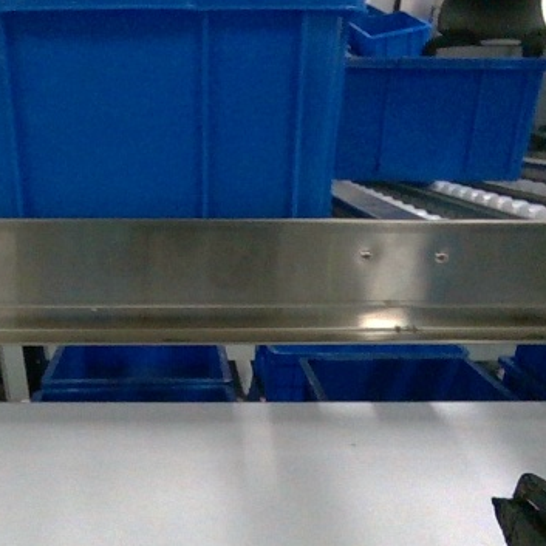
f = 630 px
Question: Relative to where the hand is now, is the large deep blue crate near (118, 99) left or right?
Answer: left

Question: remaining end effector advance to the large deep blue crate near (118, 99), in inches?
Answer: 15.5

